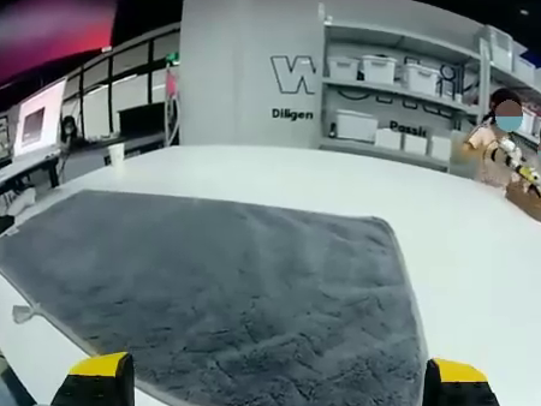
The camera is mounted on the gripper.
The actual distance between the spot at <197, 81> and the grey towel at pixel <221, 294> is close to 3.12 meters.
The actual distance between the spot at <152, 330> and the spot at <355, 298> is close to 0.18 meters.
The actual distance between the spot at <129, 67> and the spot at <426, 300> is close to 4.95 meters.
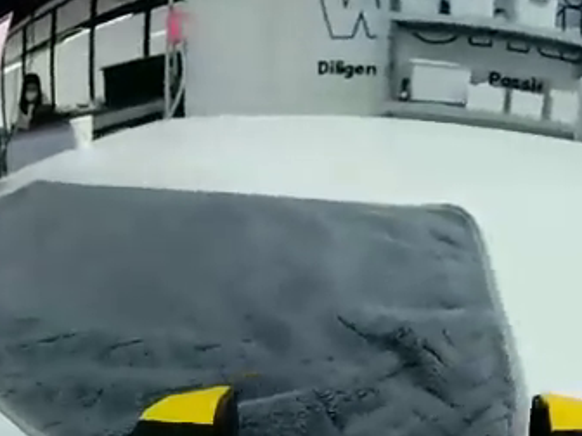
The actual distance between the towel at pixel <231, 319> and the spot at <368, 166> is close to 0.37 meters.
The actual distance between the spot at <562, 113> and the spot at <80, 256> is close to 2.60 meters.
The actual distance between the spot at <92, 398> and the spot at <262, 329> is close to 0.11 meters.
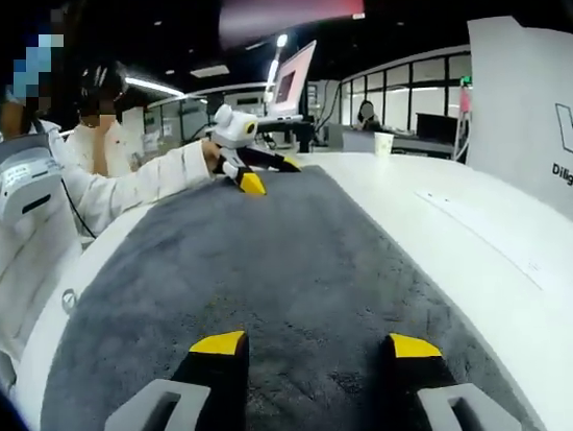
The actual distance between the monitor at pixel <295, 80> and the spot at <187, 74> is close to 6.09 meters.
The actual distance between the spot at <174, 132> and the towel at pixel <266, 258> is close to 7.33 meters.
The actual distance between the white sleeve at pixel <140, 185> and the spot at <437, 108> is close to 4.28 meters.
